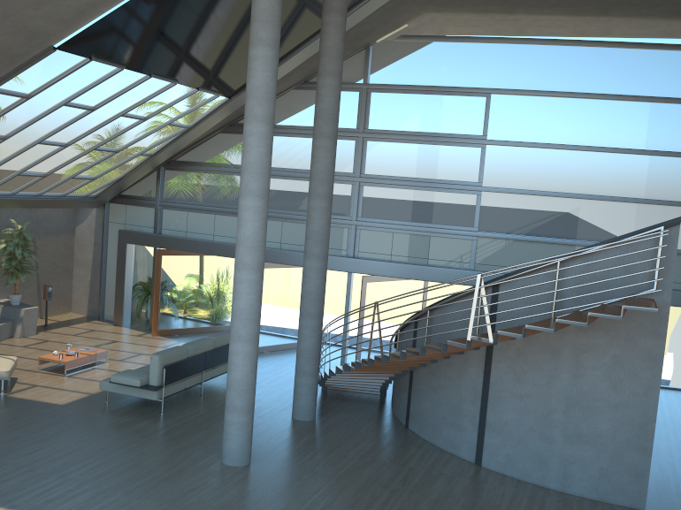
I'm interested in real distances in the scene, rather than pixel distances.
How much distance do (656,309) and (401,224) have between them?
302 inches

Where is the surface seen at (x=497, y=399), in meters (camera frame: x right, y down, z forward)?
(2.12, 1.96, 10.59)

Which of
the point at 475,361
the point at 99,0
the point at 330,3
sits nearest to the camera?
the point at 99,0

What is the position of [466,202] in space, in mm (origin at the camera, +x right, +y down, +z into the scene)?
(2453, -1015, 15294)

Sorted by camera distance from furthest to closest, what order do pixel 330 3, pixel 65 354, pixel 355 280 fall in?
1. pixel 355 280
2. pixel 65 354
3. pixel 330 3

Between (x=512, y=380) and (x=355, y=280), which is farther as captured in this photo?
(x=355, y=280)

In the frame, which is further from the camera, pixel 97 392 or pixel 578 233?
pixel 578 233

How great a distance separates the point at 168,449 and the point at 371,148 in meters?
7.72

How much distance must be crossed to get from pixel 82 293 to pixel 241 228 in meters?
11.1

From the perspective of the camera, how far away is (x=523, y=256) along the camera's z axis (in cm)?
1509

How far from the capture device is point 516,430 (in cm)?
1040

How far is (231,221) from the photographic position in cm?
1712

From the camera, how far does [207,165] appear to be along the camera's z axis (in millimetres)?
17331

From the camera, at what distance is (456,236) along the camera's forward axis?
15.4 meters

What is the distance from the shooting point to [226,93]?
49.1 feet

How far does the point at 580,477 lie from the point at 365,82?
889 centimetres

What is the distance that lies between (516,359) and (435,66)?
7.07m

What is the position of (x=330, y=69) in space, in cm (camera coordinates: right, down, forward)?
(-15, -278, 1178)

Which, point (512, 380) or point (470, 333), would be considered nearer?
point (470, 333)

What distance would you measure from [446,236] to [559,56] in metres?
3.97

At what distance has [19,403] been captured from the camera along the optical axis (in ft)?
39.2

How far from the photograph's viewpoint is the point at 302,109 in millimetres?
16282

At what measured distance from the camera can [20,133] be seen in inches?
508
